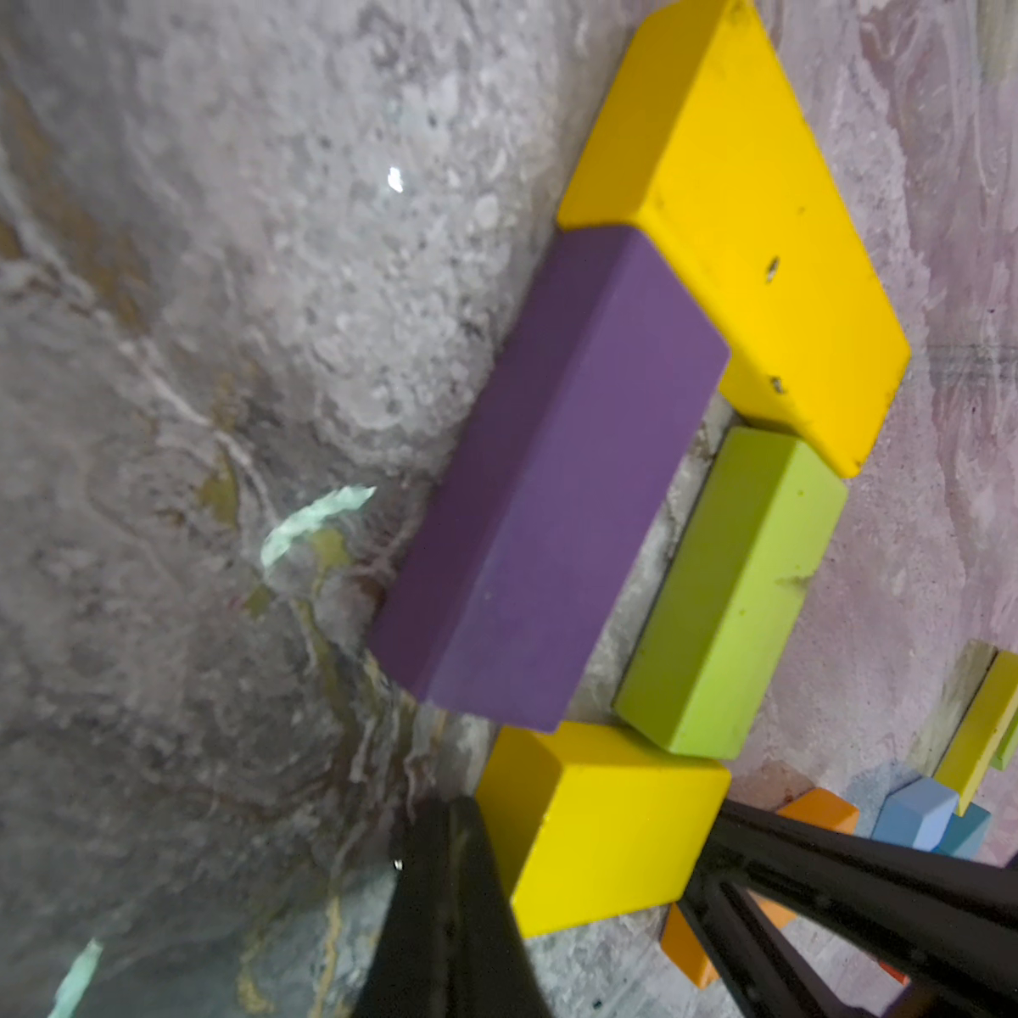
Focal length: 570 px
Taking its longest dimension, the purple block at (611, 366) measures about 5.9 cm.
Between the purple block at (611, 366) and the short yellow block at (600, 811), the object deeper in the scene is the short yellow block.
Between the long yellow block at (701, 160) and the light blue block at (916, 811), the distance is 32.3 cm.
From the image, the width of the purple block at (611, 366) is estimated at 3.0 cm.
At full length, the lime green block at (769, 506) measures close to 5.9 cm.
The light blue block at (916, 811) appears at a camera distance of 26.7 cm.
